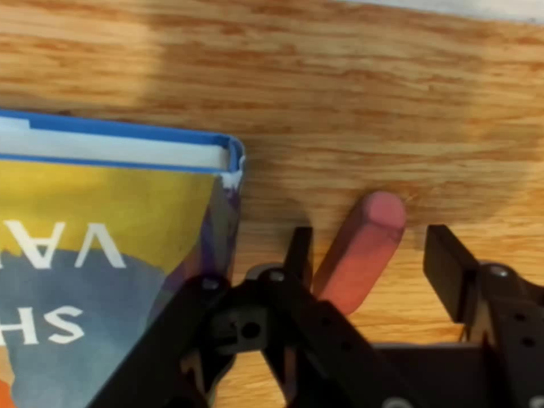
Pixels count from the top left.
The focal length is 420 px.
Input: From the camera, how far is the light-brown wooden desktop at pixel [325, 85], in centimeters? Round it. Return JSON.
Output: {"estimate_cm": 14}
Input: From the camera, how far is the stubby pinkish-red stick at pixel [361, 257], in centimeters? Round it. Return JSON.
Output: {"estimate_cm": 15}
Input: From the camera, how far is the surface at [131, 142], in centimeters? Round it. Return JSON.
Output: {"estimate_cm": 13}
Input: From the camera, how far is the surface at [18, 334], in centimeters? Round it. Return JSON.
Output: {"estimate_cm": 13}
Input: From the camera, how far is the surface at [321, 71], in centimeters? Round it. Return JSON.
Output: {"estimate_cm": 13}
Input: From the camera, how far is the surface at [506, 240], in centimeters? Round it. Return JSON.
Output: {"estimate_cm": 18}
